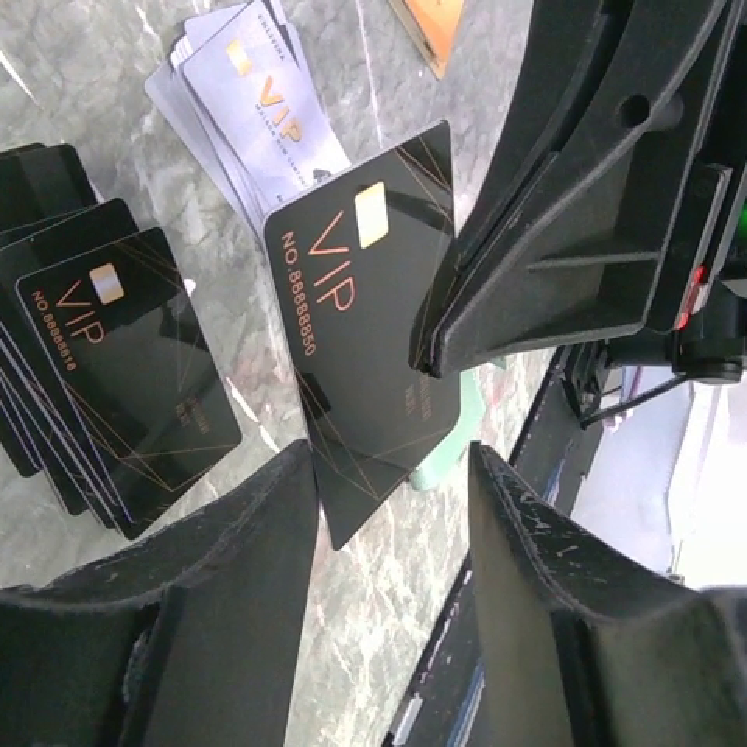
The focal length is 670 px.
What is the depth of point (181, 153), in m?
0.24
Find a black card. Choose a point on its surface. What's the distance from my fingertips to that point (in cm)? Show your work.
Where the fingertips would meet: pixel (393, 456), depth ≈ 14.9 cm
Black card: pixel (114, 322), depth ≈ 21.2 cm
Forward = object depth - fingertip depth = 21.2 - 14.9 = 6.3 cm
Right of the fingertips ≈ -9.1 cm
Down from the fingertips ≈ -3.5 cm
Total distance = √(forward² + right² + down²) = √(6.3² + (-9.1)² + (-3.5)²) = 11.6 cm
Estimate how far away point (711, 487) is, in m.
1.01
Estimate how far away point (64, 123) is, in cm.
20.3
